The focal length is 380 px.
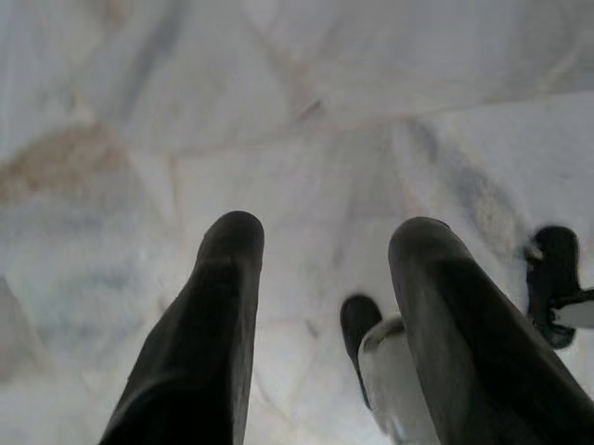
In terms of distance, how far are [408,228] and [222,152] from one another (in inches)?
22.98

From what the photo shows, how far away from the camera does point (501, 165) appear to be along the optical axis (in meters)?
0.61

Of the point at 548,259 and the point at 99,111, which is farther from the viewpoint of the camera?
the point at 99,111

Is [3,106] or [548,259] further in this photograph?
[3,106]

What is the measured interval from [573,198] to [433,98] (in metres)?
0.28

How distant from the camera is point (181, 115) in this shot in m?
0.65

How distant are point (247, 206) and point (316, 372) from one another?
1.001 feet

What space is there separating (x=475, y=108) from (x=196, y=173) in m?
0.48

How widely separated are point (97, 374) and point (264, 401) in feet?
1.00

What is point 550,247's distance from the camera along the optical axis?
0.60 m

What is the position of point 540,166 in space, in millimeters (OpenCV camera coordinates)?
(389, -94, 607)

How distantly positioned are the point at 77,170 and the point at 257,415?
53.5 cm

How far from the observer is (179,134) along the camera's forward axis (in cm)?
65.1

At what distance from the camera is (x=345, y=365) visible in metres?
0.63

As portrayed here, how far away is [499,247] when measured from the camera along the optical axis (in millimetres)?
614

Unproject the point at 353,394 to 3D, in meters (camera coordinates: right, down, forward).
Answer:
(0.089, 0.287, 0.634)

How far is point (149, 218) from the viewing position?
657mm

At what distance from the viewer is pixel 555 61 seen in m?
0.60

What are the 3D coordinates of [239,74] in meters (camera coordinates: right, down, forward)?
(-0.103, -0.256, 0.643)

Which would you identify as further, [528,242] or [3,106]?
[3,106]

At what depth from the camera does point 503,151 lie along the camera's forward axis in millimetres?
611
